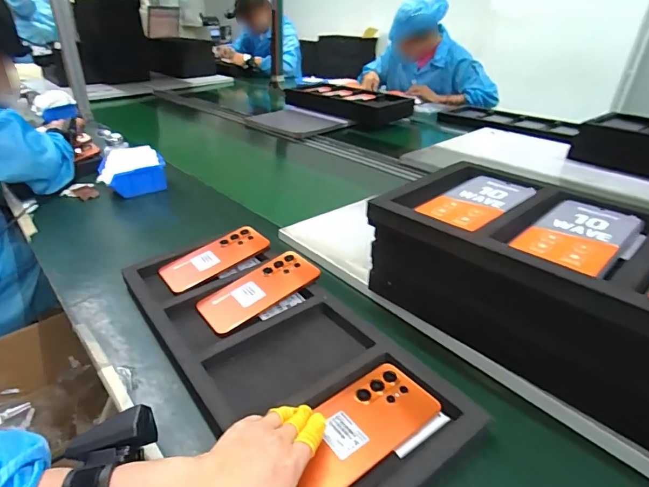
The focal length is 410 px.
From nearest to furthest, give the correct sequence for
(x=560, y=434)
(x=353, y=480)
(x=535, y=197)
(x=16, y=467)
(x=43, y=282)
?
(x=16, y=467)
(x=353, y=480)
(x=560, y=434)
(x=535, y=197)
(x=43, y=282)

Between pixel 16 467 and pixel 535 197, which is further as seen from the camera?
pixel 535 197

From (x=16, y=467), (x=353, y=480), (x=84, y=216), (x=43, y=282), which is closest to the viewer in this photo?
(x=16, y=467)

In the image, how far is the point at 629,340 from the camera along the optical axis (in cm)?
34.6

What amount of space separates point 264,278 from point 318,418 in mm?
252

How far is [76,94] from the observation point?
1400mm

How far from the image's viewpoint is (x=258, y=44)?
240.4 centimetres

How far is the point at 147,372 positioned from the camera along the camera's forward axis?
0.474 meters

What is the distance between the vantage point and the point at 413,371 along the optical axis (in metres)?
0.471

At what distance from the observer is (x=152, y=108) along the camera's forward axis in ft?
5.808

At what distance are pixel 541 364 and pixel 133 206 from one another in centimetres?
80.5

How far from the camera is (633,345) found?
34.7cm

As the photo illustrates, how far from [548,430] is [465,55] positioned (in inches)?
70.38

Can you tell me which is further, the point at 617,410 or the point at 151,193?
the point at 151,193

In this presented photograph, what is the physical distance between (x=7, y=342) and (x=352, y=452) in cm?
83.6

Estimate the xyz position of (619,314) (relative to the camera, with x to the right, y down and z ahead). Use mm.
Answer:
(226, 55, 343)

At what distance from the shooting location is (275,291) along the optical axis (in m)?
0.572

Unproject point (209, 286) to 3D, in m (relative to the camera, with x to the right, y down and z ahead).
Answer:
(-0.168, 0.062, 0.582)

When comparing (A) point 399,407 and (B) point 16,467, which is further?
(A) point 399,407

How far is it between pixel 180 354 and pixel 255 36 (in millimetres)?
2316

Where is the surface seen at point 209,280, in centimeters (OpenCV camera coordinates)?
(-17.3, 5.5, 60.3)

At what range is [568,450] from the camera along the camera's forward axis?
41.3 cm

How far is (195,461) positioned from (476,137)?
1.320 metres
